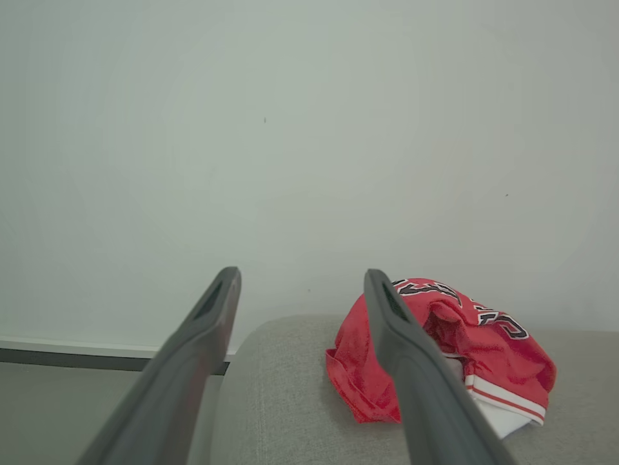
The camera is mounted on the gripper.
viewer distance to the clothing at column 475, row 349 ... 11.3 inches
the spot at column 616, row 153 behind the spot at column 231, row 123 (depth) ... 5.1 inches
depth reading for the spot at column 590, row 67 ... 24.9 inches
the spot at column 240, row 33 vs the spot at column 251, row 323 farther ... the spot at column 251, row 323
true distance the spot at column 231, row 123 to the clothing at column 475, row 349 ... 20.4 inches
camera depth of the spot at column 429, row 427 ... 2.3 inches
